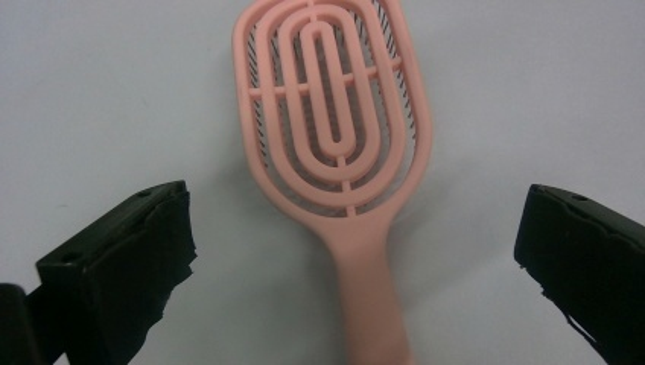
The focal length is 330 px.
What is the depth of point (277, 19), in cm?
14.3
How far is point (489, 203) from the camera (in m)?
0.15
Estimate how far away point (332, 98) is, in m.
0.14
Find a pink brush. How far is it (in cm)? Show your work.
Pixel: (335, 113)
Edges: (261, 189), (423, 174)
Apparent size = sqrt((423 - 261)^2 + (189 - 174)^2) = 163 px
Actual size: about 6.2 cm
Distance from the camera = focal length * actual size / apparent size = 330 * 6.2 / 163 = 12.6 cm
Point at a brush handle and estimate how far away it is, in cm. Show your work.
Pixel: (374, 329)
Edges: (343, 303), (395, 295)
Apparent size = sqrt((395 - 343)^2 + (303 - 295)^2) = 53 px
Actual size: about 2.0 cm
Distance from the camera = focal length * actual size / apparent size = 330 * 2.0 / 53 = 12.5 cm
